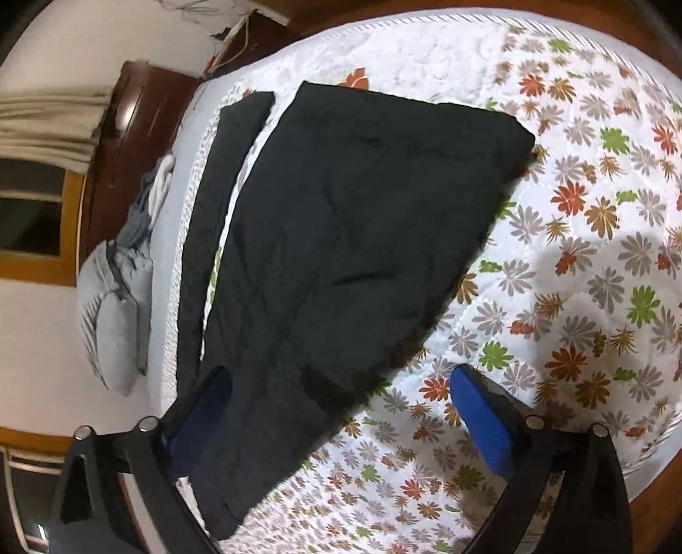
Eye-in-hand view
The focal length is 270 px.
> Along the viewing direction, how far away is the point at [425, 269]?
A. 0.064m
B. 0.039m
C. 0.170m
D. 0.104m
D
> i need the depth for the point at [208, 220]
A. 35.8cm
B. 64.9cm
A
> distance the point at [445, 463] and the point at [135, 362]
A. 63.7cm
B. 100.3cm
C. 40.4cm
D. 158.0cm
D
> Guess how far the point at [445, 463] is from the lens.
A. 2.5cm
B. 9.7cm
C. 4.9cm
B
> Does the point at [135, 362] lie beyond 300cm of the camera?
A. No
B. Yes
A
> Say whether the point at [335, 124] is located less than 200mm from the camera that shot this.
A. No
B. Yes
B
